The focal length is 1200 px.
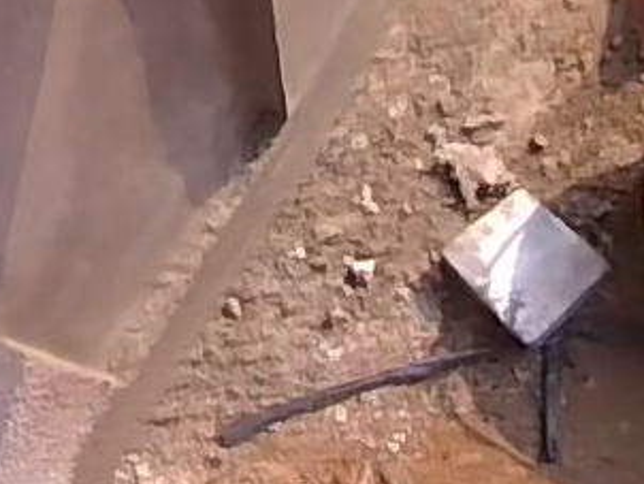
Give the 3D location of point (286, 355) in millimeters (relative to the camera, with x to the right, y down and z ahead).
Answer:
(-23, 74, 787)

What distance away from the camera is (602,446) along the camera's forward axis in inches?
30.75

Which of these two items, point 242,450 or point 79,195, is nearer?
point 79,195

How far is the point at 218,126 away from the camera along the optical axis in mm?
600

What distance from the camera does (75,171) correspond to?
438mm

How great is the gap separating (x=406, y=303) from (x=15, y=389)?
15.71 inches

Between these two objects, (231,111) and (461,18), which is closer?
(231,111)

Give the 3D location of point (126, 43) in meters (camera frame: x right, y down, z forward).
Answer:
(-0.067, -0.068, 0.413)

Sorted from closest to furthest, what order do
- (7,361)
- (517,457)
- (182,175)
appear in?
(7,361) < (182,175) < (517,457)

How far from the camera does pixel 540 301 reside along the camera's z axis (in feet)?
2.531

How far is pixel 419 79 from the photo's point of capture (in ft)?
2.729

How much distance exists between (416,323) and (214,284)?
13.8 centimetres

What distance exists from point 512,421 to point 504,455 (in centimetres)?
2.4

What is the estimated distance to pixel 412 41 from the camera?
83.3cm

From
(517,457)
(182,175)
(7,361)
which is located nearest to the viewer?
(7,361)

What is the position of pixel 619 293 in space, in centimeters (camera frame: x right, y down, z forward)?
(19.9, 3.5, 81.5)

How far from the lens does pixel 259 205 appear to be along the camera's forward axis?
78.9 cm

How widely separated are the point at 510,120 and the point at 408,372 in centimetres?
19.0

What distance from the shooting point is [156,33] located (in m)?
0.446

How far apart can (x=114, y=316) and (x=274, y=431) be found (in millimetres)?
199

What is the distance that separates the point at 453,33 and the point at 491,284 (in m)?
0.180

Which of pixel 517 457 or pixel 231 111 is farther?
pixel 517 457

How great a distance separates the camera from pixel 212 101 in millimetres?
565
